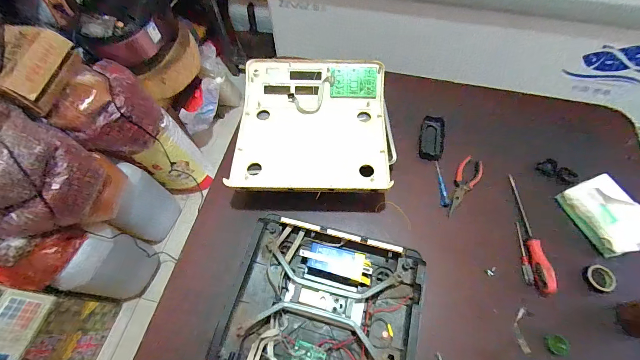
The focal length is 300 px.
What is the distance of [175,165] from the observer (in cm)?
127.9

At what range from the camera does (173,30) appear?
1.216 m

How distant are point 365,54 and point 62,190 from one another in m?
1.293

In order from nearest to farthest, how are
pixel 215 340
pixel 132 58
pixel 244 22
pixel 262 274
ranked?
pixel 215 340 → pixel 262 274 → pixel 132 58 → pixel 244 22

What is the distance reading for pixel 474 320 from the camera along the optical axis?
0.566 m

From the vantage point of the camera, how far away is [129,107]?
1.016 m

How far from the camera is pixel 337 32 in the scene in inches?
53.24

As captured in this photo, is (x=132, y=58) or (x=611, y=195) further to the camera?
(x=132, y=58)

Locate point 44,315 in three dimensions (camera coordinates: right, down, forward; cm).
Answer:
(-78.6, 38.5, 84.7)

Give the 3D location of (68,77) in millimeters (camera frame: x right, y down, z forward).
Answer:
(-797, -325, 940)

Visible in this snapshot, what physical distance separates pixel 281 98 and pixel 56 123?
2.375 ft

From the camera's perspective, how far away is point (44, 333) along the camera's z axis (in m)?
0.931

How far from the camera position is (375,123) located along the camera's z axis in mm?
689

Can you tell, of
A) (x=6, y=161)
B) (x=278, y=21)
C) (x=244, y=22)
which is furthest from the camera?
(x=244, y=22)

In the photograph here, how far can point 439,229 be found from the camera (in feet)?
2.068

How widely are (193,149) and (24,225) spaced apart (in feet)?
2.144

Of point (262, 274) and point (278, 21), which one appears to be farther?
point (278, 21)

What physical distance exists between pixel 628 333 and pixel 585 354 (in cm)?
8.3

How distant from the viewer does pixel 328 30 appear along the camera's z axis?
1333 millimetres

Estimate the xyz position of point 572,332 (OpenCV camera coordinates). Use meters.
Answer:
(0.507, 0.305, 0.596)

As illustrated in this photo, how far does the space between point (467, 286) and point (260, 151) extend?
0.512 metres

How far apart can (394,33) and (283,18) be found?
54.7 centimetres
